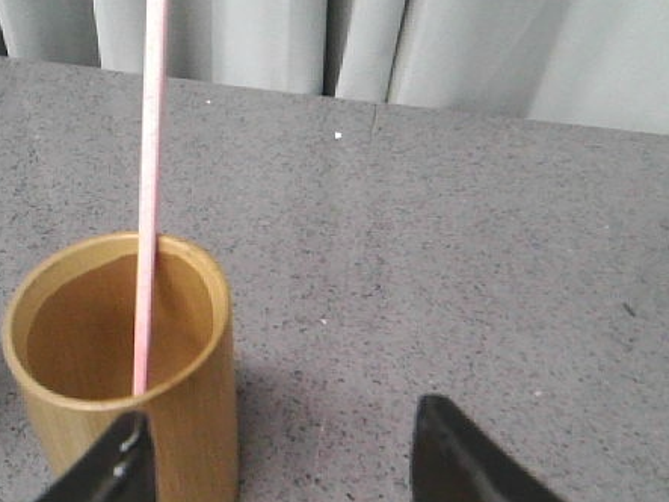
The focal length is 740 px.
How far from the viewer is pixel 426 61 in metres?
0.568

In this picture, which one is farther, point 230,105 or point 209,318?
point 230,105

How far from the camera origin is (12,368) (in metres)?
0.238

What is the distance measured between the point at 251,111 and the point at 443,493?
0.507m

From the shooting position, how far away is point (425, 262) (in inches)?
18.56

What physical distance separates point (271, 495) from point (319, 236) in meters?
0.182

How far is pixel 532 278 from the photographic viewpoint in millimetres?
467

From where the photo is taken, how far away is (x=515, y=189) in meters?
0.529

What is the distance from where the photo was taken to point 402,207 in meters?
0.508

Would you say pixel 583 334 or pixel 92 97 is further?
pixel 92 97

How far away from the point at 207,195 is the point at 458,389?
213 millimetres

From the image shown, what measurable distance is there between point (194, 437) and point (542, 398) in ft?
0.708

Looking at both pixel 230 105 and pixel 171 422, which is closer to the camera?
pixel 171 422

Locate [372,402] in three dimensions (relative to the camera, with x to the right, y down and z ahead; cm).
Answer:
(2.0, 8.0, 39.3)

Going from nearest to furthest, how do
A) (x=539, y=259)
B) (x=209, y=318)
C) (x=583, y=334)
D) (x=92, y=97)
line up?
(x=209, y=318) < (x=583, y=334) < (x=539, y=259) < (x=92, y=97)

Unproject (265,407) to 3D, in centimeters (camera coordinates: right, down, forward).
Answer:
(-3.6, 8.1, 38.5)

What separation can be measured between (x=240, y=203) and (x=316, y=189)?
0.054 metres

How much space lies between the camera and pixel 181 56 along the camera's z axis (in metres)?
0.622

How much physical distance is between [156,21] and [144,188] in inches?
2.38

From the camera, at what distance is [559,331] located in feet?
1.440

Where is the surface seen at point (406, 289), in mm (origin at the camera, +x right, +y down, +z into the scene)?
(44, 23, 453)

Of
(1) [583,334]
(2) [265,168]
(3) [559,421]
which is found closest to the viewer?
(3) [559,421]

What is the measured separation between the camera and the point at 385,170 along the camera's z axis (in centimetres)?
53.4
